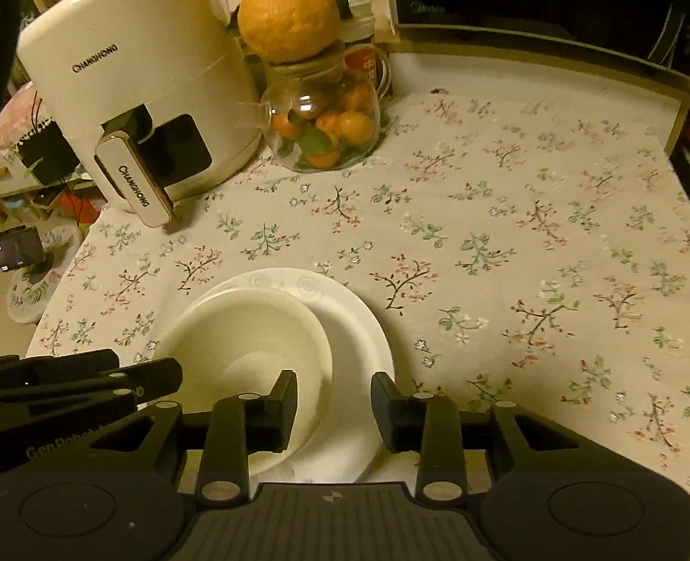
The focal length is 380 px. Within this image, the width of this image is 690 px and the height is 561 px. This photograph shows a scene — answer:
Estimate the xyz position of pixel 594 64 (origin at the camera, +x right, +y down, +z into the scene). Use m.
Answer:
(0.348, -0.301, 0.375)

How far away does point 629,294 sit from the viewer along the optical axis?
0.272 m

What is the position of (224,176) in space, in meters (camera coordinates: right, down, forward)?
(-0.142, -0.124, 0.420)

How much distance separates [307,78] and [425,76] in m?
0.224

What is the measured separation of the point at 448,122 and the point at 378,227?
0.204m

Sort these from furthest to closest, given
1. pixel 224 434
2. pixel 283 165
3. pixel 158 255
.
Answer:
pixel 283 165, pixel 158 255, pixel 224 434

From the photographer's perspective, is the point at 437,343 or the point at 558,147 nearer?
the point at 437,343

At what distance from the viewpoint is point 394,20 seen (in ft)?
1.224

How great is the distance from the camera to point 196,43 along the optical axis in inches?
11.97

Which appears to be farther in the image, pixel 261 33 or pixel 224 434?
pixel 261 33

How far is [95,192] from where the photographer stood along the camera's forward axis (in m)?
0.831

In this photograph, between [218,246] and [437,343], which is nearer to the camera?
[437,343]

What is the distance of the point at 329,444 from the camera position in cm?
21.8

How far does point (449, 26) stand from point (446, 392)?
402 mm

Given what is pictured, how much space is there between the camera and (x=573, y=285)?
0.945ft

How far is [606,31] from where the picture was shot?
11.66 inches

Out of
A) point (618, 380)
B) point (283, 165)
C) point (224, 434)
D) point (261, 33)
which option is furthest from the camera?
point (283, 165)

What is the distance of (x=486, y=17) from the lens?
1.120 feet

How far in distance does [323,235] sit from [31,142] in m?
0.907

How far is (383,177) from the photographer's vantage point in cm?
38.9

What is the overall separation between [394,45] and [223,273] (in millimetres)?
381

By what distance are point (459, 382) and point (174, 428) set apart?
0.223 meters

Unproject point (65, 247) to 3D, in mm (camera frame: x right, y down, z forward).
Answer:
(-615, -76, 665)
